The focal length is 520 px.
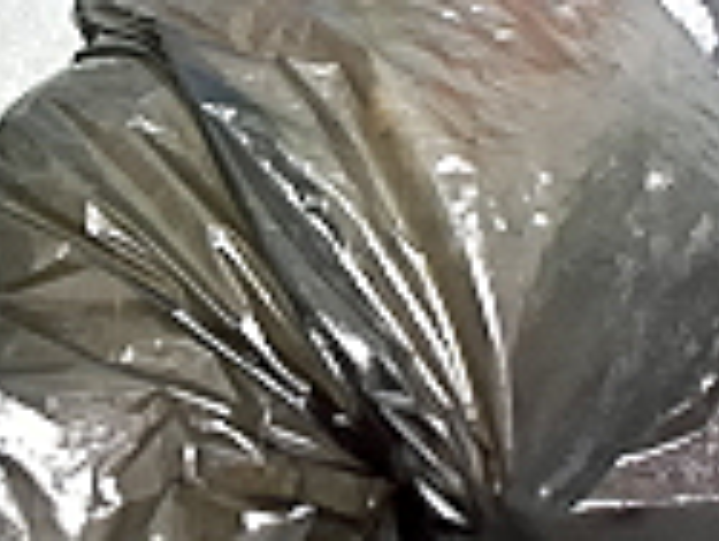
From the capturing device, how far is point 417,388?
0.111 meters

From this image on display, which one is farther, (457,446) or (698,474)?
(698,474)

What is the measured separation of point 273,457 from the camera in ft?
0.378

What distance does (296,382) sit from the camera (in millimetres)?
119

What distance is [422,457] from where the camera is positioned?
0.366 feet

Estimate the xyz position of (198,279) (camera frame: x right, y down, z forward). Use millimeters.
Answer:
(-38, 2, 121)

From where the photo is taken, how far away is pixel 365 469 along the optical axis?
0.398ft

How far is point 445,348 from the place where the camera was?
4.40 inches

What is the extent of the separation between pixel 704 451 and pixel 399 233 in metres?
0.098

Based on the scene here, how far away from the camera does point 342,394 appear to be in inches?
4.68

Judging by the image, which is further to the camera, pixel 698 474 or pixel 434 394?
pixel 698 474

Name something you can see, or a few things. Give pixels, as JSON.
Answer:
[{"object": "trash bag", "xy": [296, 215]}]

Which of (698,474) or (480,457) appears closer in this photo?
(480,457)

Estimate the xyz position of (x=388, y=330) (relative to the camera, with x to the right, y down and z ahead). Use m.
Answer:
(0.006, 0.013, 0.112)

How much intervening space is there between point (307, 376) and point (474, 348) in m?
0.038

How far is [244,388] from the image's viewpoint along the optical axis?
0.387 feet
